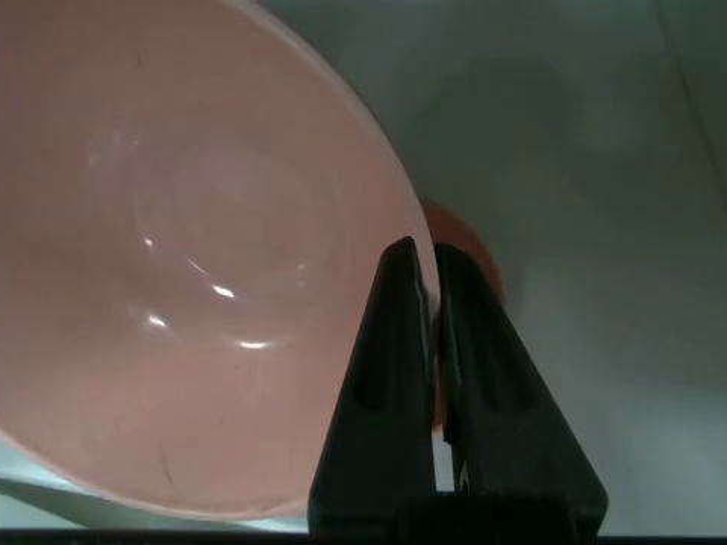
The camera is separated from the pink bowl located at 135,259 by 17.6 centimetres.
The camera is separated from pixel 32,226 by 16.3 centimetres.
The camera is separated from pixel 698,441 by 22.6 centimetres.
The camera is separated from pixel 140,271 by 17.7 centimetres.
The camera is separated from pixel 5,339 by 15.8 centimetres.
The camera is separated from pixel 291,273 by 16.7 centimetres.
